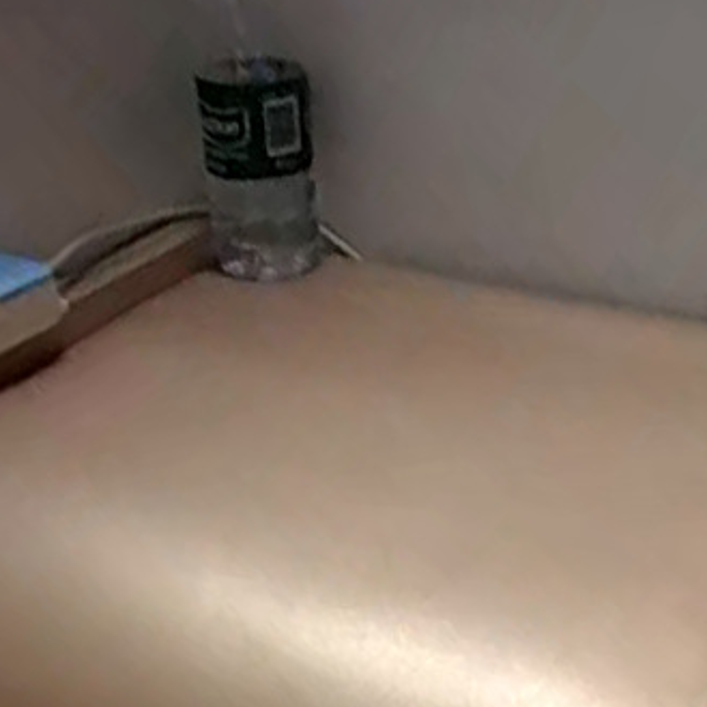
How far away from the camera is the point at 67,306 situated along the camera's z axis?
0.63 m

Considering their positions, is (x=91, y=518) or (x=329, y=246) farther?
(x=329, y=246)

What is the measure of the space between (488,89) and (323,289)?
0.497 ft

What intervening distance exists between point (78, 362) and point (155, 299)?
72 millimetres

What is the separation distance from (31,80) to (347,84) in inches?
6.67

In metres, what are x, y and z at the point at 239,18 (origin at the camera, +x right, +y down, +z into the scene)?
(-0.060, -0.179, 0.680)

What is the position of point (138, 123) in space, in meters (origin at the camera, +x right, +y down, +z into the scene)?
(-0.146, -0.157, 0.870)

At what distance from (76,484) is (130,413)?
5.3cm

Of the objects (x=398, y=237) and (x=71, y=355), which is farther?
(x=398, y=237)

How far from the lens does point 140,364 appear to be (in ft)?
2.18

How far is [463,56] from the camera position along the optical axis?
0.71 metres

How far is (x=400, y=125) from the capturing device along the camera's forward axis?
723 mm

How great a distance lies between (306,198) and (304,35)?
0.09 meters

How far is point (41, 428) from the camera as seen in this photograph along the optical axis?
596 millimetres

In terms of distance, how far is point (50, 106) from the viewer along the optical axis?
727mm

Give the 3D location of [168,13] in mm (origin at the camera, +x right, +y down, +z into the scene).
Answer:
(-119, -219, 827)

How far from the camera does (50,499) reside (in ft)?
1.97

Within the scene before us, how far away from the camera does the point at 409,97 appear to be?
0.71 metres

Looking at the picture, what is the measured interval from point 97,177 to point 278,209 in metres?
0.21

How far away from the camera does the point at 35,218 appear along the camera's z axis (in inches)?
31.43

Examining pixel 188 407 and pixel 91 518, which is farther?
pixel 188 407
